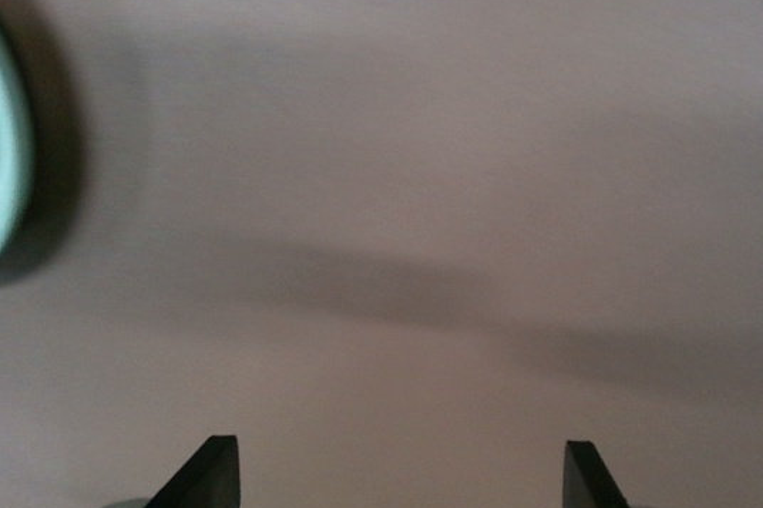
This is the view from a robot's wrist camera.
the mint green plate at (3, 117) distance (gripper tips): 22.4 centimetres
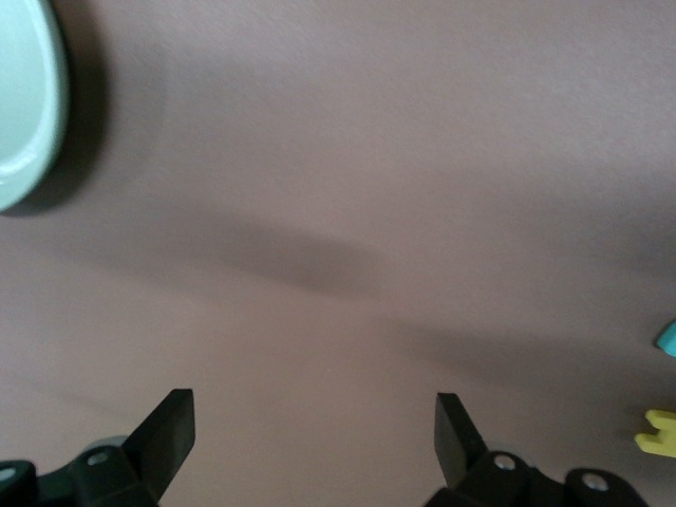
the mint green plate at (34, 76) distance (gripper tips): 25.8 centimetres
